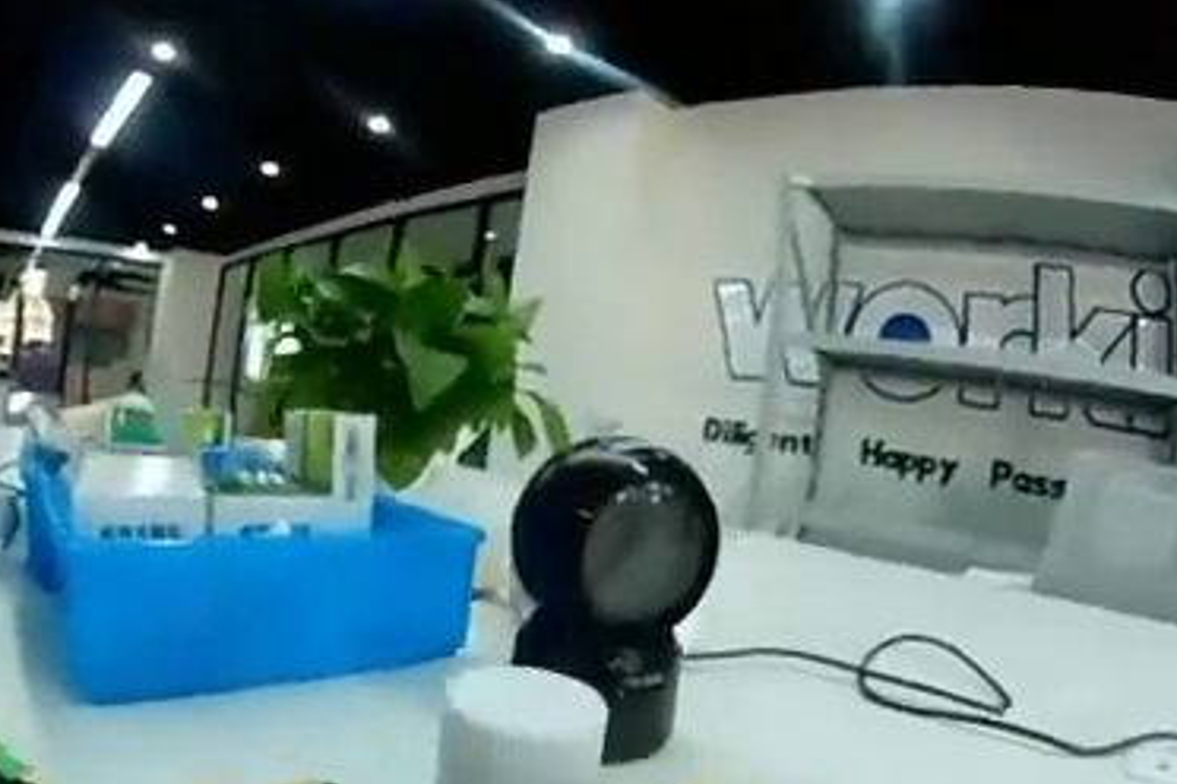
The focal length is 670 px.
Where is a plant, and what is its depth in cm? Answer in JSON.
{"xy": [416, 346], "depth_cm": 59.3}
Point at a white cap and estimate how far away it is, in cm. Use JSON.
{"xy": [520, 725], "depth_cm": 9.9}
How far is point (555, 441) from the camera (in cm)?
72.1
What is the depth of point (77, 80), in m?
3.071
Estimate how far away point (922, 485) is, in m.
2.187
